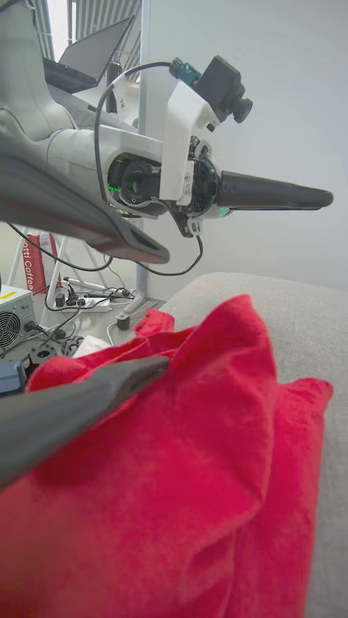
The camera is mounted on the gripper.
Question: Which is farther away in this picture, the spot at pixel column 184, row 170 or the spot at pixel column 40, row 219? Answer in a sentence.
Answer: The spot at pixel column 184, row 170 is further.

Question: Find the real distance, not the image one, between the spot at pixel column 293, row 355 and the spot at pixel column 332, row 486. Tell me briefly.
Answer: Around 113 millimeters, point to point.

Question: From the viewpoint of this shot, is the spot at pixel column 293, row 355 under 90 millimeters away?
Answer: no

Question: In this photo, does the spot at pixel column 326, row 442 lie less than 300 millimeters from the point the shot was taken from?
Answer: yes

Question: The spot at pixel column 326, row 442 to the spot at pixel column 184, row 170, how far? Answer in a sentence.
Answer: They're about 209 millimeters apart.

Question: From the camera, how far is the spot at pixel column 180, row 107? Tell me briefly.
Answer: 176 millimeters or so.

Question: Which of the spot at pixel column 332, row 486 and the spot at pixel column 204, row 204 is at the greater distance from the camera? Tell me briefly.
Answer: Farther: the spot at pixel column 204, row 204

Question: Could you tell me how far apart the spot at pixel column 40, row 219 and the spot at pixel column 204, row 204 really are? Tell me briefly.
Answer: Around 157 millimeters, point to point.

